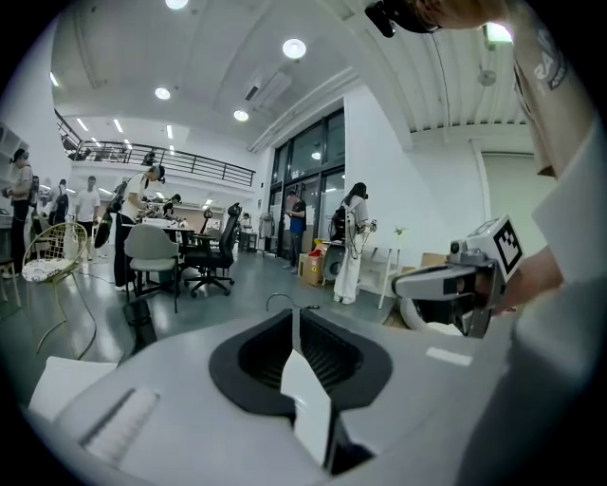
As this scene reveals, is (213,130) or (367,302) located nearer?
(367,302)

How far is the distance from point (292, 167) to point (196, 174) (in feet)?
11.296

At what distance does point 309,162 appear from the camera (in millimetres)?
4062

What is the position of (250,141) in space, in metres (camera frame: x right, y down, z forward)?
(-2.302, -4.480, 5.471)

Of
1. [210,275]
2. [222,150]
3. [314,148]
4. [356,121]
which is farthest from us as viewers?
[222,150]

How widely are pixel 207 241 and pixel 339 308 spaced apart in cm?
167.0

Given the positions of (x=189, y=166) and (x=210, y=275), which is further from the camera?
(x=189, y=166)

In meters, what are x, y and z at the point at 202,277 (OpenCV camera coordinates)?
(-1.248, 0.452, 1.557)

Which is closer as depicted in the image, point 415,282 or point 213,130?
point 415,282

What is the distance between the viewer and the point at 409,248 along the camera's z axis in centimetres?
189.4

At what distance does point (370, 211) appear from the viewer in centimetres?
234.3

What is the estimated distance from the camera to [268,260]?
4.084 m

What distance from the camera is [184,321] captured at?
905mm

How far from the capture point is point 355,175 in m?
2.539

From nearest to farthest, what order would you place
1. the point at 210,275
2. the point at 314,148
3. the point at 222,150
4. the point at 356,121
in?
the point at 210,275 < the point at 356,121 < the point at 314,148 < the point at 222,150

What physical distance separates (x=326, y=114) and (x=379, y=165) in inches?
114.31

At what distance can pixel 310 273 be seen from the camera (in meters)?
2.341

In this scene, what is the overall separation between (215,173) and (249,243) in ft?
10.073

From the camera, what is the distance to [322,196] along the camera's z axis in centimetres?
362.2

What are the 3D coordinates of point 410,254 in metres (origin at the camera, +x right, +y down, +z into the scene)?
(1.643, 0.202, 1.878)

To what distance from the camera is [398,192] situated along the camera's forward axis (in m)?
2.000

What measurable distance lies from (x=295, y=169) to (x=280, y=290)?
13.409 feet

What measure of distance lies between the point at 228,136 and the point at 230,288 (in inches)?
248.31
